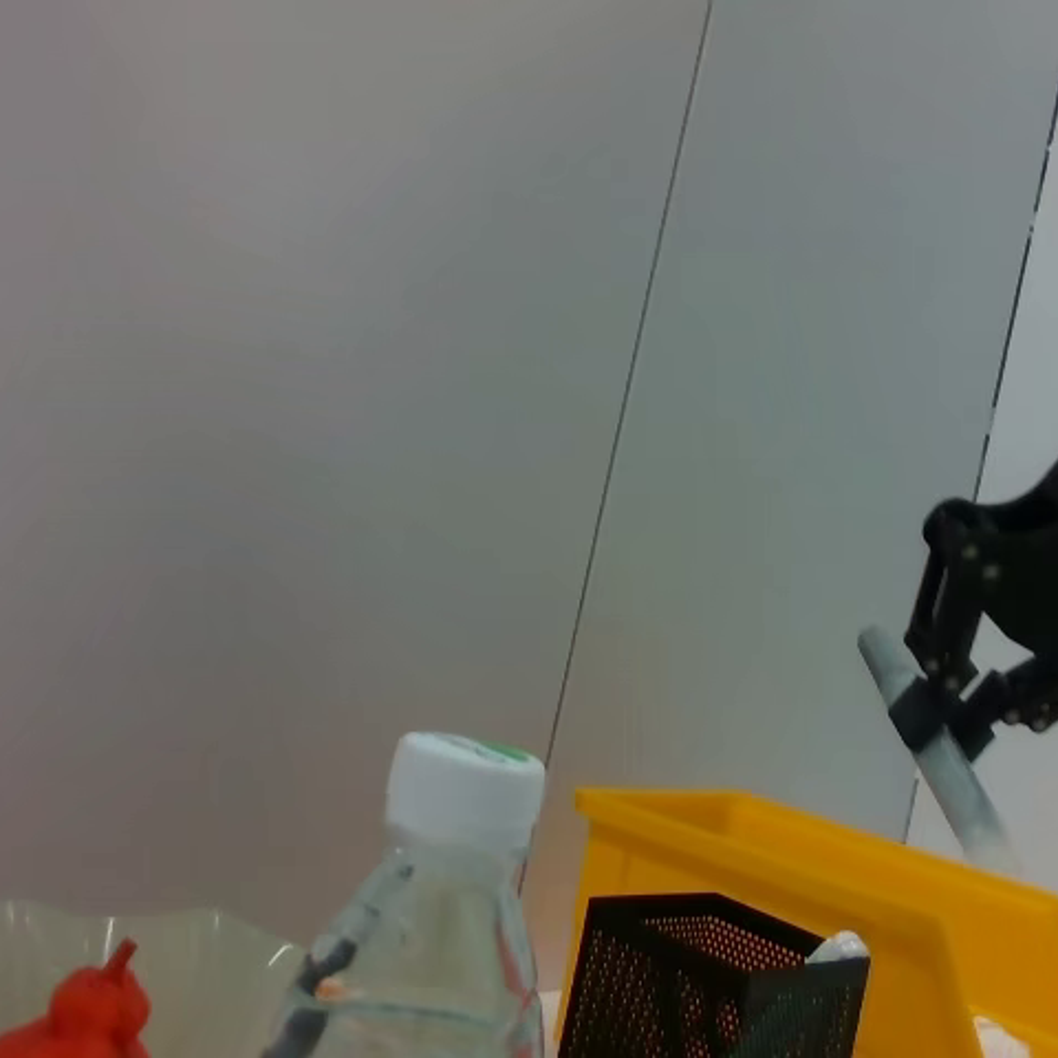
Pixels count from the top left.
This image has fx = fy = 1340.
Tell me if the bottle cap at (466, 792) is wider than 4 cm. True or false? False.
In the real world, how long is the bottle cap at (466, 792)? 3.0 cm.
